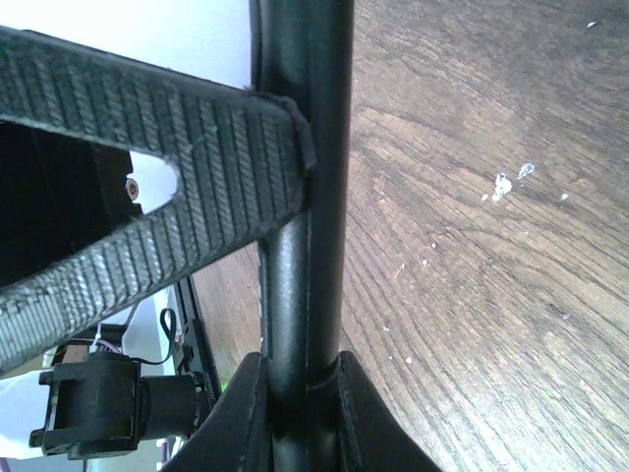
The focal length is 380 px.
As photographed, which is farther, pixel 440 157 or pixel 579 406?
pixel 440 157

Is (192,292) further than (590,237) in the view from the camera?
Yes

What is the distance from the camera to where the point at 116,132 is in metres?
0.043

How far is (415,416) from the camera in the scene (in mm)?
225

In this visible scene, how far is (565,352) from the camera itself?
173mm

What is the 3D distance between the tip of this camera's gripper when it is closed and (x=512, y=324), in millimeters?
141

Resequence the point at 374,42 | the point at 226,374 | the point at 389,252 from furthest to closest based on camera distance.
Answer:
the point at 226,374 > the point at 374,42 > the point at 389,252

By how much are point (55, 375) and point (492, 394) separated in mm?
342

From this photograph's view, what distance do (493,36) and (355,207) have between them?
144 mm

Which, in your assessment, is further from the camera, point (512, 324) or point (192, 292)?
point (192, 292)

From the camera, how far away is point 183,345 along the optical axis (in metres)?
0.472

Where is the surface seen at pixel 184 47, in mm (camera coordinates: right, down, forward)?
(-155, -228, 461)

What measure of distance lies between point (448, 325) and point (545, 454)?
2.87 inches

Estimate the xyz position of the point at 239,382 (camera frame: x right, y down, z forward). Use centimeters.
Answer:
(-1.4, 2.8, 7.4)

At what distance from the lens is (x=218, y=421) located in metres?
0.061

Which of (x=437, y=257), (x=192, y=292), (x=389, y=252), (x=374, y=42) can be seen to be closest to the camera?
(x=437, y=257)

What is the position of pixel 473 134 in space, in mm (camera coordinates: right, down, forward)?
(98, -62, 233)

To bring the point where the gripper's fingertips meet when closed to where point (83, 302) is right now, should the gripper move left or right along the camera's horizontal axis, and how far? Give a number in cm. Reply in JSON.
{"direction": "left", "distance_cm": 3.2}

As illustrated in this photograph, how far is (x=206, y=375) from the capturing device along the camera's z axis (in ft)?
1.390

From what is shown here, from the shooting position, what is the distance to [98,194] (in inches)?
3.93

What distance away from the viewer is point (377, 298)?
0.265 m

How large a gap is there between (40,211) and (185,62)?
43.4 cm

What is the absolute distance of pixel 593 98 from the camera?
185 millimetres

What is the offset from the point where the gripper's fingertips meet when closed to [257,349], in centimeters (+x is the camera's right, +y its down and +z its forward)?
(-5.4, 7.4, 27.0)

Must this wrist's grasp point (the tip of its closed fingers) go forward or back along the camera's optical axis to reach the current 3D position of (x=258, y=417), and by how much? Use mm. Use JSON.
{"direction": "back", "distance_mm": 30}

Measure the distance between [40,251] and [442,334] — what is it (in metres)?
0.199

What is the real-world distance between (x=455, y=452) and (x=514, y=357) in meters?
0.062
